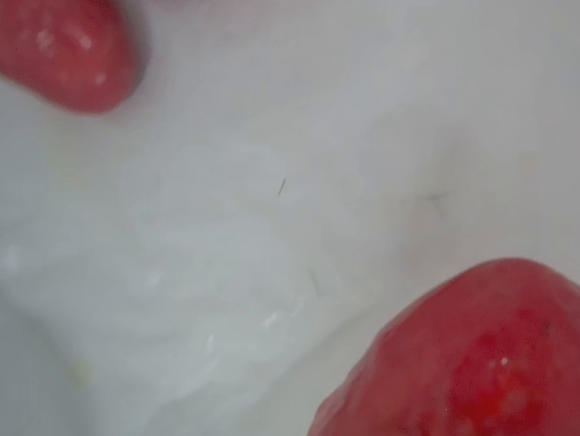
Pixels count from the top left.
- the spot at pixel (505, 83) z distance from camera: 13.7cm
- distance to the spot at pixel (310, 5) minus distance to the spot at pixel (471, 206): 2.8cm
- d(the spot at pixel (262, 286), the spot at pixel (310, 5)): 9.9cm
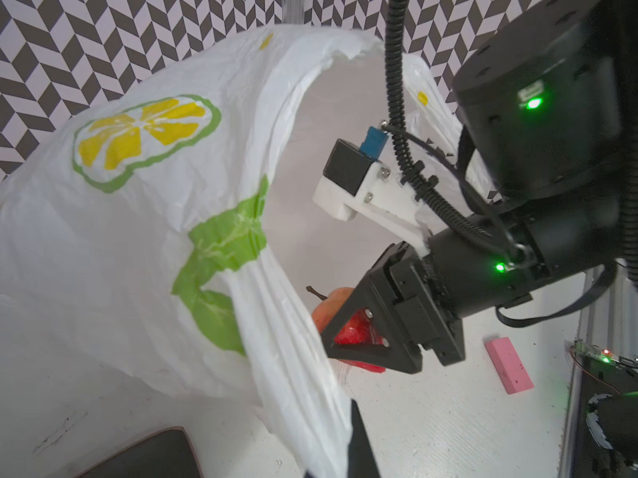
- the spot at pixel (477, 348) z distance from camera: 32.7cm
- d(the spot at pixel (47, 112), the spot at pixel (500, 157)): 52.4cm
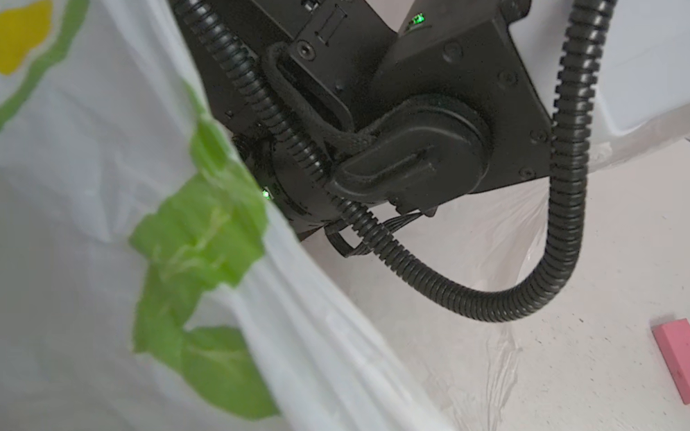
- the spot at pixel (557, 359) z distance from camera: 33.2cm
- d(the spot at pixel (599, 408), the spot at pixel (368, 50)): 30.1cm
